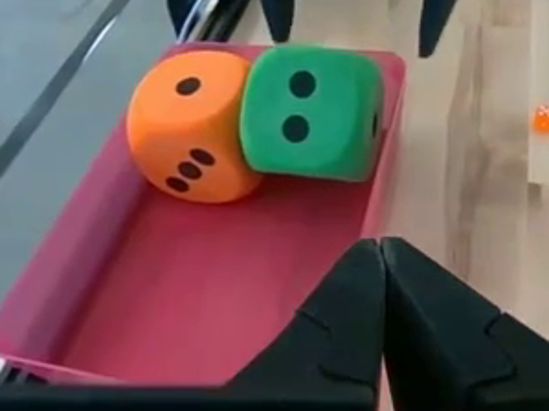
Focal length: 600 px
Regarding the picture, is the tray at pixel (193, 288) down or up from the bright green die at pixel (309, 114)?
down

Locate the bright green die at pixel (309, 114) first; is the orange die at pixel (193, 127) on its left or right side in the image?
left

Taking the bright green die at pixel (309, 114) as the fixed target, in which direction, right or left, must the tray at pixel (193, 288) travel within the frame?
right

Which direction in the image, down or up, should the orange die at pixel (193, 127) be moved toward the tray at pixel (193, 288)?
down

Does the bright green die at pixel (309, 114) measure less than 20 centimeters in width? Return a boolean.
true

